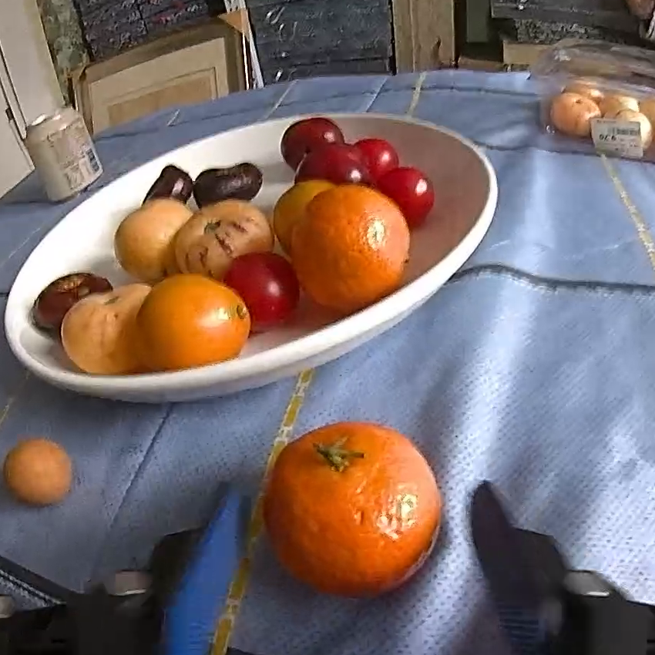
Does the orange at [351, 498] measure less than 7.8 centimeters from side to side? yes
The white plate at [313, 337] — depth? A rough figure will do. 14 centimeters
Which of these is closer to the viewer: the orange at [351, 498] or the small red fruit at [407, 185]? the orange
